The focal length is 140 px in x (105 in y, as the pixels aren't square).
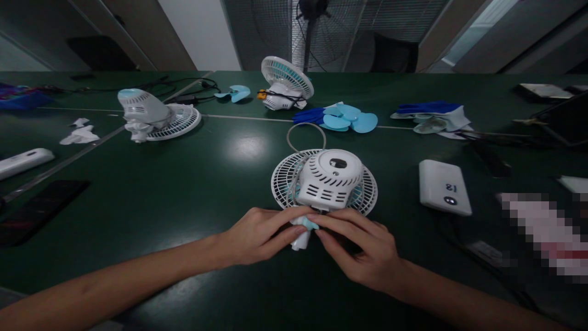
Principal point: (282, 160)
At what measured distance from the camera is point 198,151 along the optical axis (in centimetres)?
53.3

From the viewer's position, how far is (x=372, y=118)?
459 millimetres

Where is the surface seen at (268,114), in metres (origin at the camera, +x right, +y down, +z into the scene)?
(-0.054, -0.235, 0.554)

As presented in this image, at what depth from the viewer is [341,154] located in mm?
204

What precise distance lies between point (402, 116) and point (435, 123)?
0.102m

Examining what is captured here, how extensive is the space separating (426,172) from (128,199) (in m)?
0.938

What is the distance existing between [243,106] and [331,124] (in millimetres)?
383

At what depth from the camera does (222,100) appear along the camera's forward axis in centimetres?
63.0

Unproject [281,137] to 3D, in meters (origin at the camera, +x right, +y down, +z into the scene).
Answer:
(-0.004, -0.105, 0.505)

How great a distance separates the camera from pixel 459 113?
1.377 ft

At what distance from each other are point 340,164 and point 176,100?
78.9 centimetres

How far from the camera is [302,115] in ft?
1.671

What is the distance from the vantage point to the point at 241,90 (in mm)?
651

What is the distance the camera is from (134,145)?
46.1cm

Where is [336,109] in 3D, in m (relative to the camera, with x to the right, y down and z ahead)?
(0.176, -0.216, 0.465)

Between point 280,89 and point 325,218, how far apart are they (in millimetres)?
528

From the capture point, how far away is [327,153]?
0.204 meters

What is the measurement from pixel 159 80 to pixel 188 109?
569 millimetres
